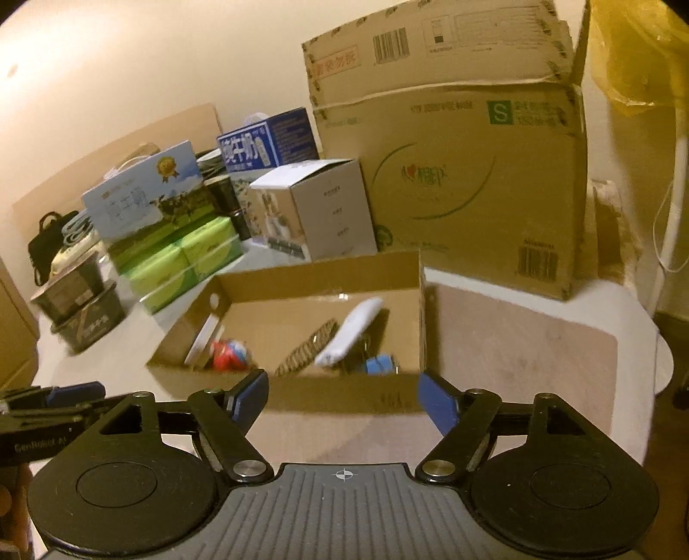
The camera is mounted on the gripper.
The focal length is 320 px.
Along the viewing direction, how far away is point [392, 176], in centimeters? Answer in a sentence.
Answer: The range from the camera to point [392, 176] is 44.2 centimeters.
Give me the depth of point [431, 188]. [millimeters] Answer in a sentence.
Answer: Seen from the camera, point [431, 188] lies at a depth of 408 millimeters.
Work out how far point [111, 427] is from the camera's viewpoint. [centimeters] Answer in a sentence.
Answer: The range from the camera to point [111, 427] is 6.4 centimeters.
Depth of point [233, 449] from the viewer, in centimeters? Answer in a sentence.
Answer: In this image, the depth of point [233, 449] is roughly 6.3 centimeters.
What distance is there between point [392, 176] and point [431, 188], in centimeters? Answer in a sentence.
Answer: The direct distance between point [392, 176] and point [431, 188] works out to 6.5 centimeters.
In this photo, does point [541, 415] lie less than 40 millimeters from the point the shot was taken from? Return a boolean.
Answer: false
